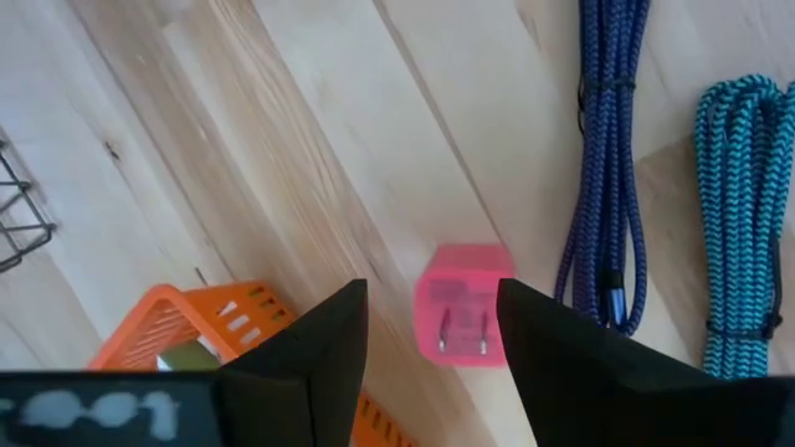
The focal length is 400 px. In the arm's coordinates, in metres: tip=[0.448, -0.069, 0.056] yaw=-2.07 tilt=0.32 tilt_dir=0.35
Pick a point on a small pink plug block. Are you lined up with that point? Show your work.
Small pink plug block: pixel (462, 309)
Where the gripper would land: (450, 273)
Offset right in the image ≈ 0.004 m
Offset up in the image ≈ -0.013 m
Image right, in the arm's axes = (cos(yaw), sin(yaw)) = (cos(-2.07), sin(-2.07)) = (-0.479, -0.878)
Image up, in the arm's axes = (-sin(yaw), cos(yaw)) = (0.878, -0.479)
Move = offset right · image right + offset up · image up = 0.004 · (-0.479, -0.878) + (-0.013) · (0.878, -0.479) = (-0.013, 0.003) m
Goal = tip + move = (0.448, -0.069) + (-0.013, 0.003) = (0.435, -0.066) m
Length of the move = √((-0.013)² + 0.003²) = 0.013 m
Lined up (within 0.02 m)? 0.013 < 0.02, so yes
